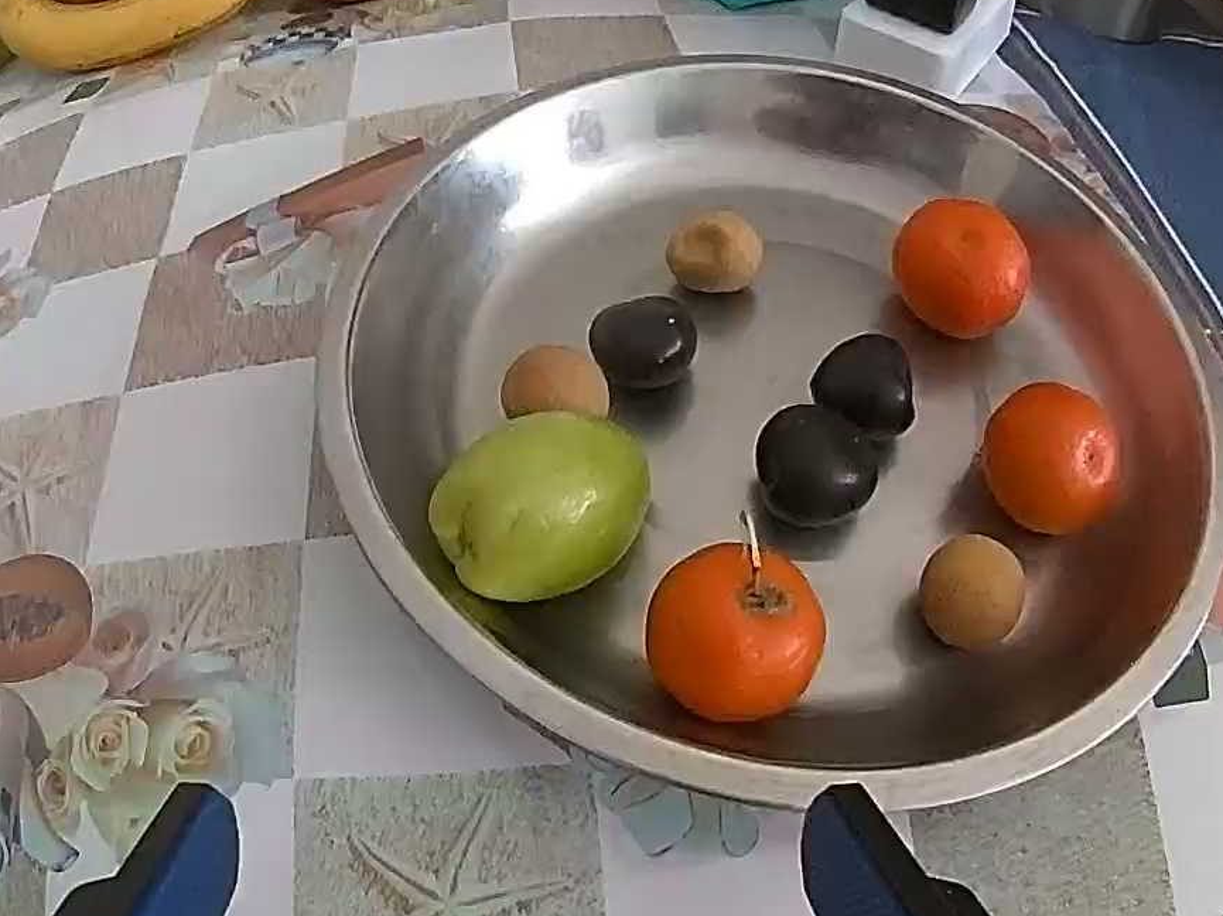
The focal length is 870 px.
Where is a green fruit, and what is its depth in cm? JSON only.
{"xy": [536, 509], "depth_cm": 17.0}
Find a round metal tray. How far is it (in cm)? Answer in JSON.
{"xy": [545, 216], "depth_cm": 24.9}
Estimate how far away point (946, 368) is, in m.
0.217
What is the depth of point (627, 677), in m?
0.182
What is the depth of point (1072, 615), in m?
0.174
